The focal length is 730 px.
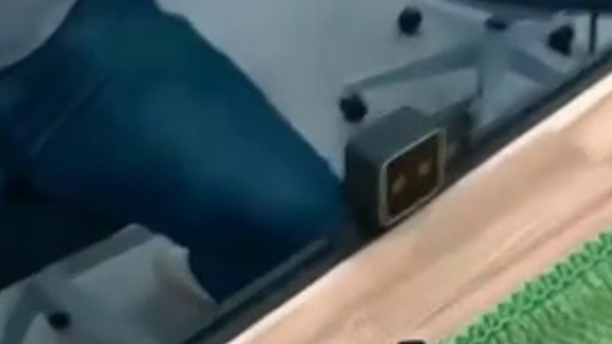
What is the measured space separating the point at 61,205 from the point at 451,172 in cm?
57.9

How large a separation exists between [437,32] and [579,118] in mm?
1490

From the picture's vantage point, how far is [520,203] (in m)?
0.389

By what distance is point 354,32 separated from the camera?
1.901m

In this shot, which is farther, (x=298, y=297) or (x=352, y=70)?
(x=352, y=70)

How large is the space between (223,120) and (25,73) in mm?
200

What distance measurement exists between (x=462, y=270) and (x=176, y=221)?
508mm

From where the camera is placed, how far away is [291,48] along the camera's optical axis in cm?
187.0

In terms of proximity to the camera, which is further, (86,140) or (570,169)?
(86,140)

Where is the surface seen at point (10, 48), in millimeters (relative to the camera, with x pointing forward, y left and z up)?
(740, 282, 117)

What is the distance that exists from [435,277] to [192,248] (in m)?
0.532

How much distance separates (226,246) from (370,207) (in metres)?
0.481

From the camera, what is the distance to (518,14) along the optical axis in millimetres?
1251

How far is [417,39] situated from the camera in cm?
186.7

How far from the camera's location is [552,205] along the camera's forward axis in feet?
1.268

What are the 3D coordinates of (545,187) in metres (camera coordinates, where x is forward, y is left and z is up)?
(0.396, -0.134, -0.009)

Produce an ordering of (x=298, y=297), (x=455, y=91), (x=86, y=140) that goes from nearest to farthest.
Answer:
(x=298, y=297) < (x=86, y=140) < (x=455, y=91)

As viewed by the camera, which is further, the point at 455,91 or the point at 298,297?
the point at 455,91

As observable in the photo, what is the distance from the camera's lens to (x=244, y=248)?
0.819 m

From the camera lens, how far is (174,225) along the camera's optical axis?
0.825m

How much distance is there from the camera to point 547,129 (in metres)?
0.428

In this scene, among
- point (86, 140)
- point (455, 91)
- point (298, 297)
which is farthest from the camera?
point (455, 91)

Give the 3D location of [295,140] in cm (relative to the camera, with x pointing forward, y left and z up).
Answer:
(83.2, 0.9, 3.4)
